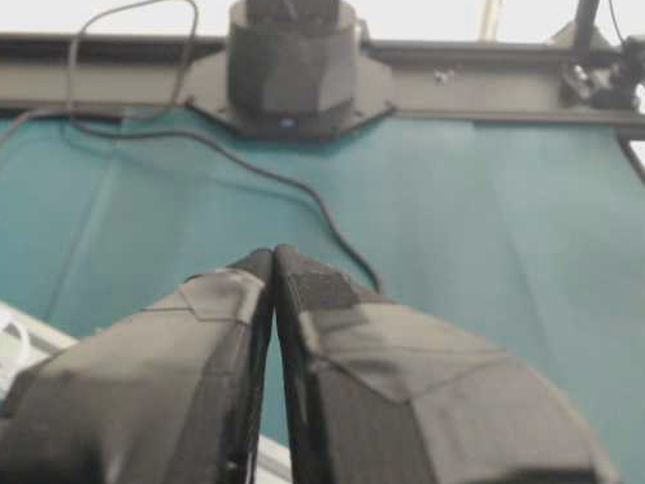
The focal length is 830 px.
Operator: For the point at [152, 99] and the point at [579, 383], which is farther from the camera?
(A) the point at [152, 99]
(B) the point at [579, 383]
Robot: A
Operator: Depth reading at the point at [364, 171]?
(A) 18.5 inches
(B) 28.2 inches
Robot: B
Operator: The point at [195, 148]: more than 20 inches from the lens or not?
(A) Yes
(B) No
Robot: A
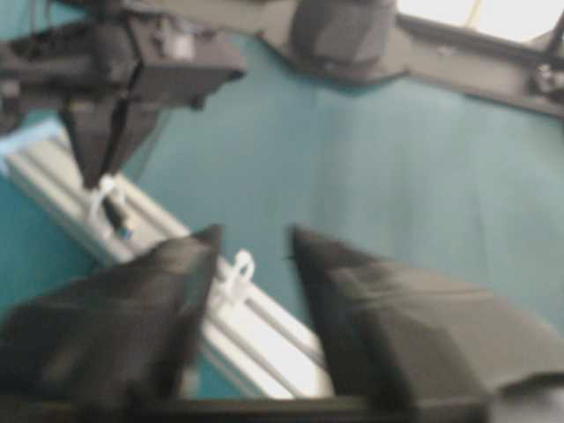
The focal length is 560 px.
Operator: For the point at [423, 69] and the point at [263, 105], which is farther from the camera?
(A) the point at [423, 69]
(B) the point at [263, 105]
Robot: A
Operator: Depth reading at the point at [107, 137]?
(A) 15.5 inches
(B) 25.0 inches
(C) 40.1 inches
(D) 64.5 inches
Robot: A
Operator: The point at [374, 174]: more than 40 inches from the lens or not?
(A) Yes
(B) No
Robot: B
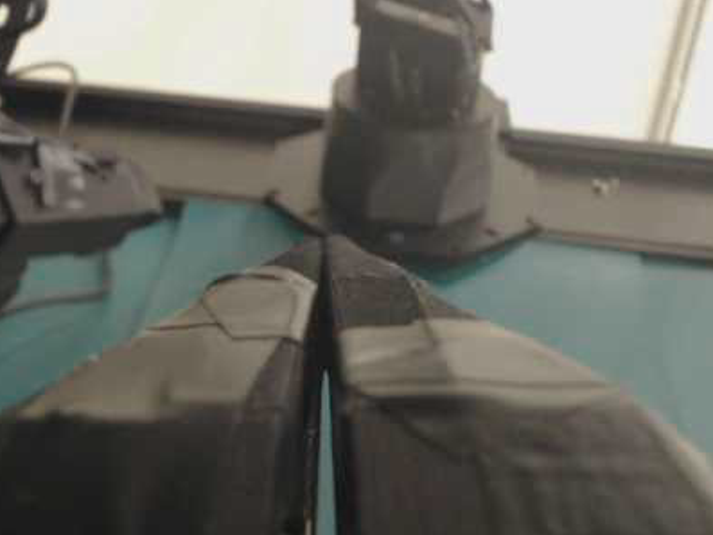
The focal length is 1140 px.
Operator: For the point at [36, 315] and the point at [83, 20], which is farther from the camera?
(A) the point at [36, 315]
(B) the point at [83, 20]
Robot: B
Operator: Depth reading at the point at [49, 264]?
(A) 65.5 inches
(B) 30.0 inches
(C) 13.8 inches
(D) 142.9 inches
Robot: B
Operator: The point at [11, 383]: more than 43 inches from the lens or not?
(A) No
(B) Yes
Robot: A
